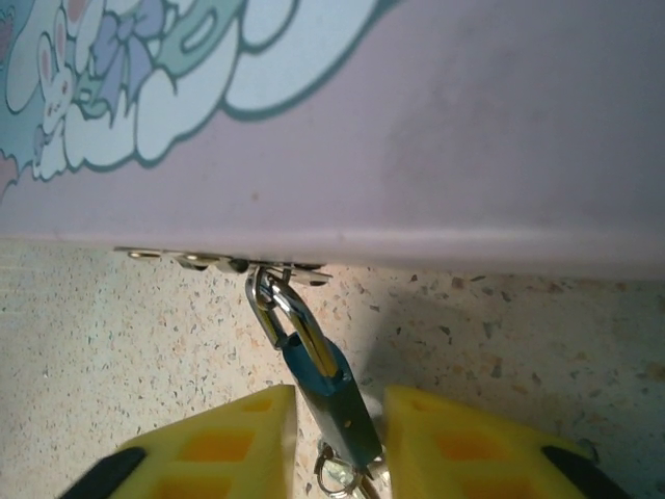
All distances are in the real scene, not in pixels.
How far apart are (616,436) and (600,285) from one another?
0.092 feet

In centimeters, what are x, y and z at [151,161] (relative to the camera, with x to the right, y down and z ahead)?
(-2.0, -1.0, 4.3)

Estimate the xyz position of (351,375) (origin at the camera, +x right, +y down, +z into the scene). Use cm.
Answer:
(0.4, 2.4, 8.1)

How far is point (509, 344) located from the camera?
0.089 m

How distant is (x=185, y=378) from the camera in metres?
0.164

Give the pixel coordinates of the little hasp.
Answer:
[223,261]

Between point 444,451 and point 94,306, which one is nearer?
point 444,451

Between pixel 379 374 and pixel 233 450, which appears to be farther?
pixel 379 374

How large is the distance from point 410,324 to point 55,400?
0.252 metres

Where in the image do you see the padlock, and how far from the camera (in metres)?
[330, 399], 0.080 metres

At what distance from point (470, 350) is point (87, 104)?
3.45 inches

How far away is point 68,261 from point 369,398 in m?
0.240

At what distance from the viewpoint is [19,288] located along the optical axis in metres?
0.325

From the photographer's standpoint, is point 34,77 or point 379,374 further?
point 379,374

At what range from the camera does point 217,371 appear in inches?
5.97

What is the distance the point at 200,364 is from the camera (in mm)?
159

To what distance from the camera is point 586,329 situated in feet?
0.262

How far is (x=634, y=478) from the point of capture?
73mm

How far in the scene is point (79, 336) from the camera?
0.237 meters
